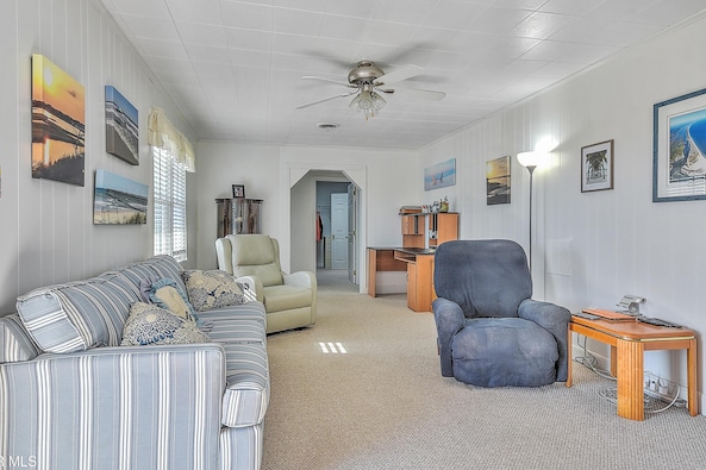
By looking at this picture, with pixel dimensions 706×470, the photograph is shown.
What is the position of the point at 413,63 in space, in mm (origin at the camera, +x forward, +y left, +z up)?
(3535, -478, 1349)

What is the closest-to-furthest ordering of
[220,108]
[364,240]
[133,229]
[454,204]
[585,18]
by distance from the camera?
[585,18] < [133,229] < [220,108] < [454,204] < [364,240]

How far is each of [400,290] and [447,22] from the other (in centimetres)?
520

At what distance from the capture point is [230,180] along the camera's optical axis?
270 inches

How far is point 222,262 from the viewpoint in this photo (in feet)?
15.7

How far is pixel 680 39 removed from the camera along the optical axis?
9.22ft

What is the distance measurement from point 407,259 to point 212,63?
12.0ft

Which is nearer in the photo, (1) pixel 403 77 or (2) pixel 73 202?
(2) pixel 73 202

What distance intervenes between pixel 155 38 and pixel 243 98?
1.44m

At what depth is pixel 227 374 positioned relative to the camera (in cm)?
193

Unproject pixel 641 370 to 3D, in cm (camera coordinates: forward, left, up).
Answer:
(254, -163, -77)

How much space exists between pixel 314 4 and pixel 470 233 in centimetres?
382

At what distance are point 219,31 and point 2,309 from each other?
211 cm

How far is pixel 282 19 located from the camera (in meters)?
2.80

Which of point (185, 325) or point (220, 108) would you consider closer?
point (185, 325)

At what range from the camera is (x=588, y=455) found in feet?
7.10

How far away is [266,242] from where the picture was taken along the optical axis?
16.9 feet

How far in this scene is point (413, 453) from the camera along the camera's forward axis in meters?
2.18

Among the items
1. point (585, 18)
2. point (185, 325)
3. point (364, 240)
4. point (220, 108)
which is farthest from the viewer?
point (364, 240)

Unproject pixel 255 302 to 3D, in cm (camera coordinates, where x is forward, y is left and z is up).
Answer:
(374, 81, -56)

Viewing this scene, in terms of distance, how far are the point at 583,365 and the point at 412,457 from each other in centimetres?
213

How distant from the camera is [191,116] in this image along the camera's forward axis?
535 centimetres

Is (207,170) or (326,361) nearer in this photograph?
(326,361)
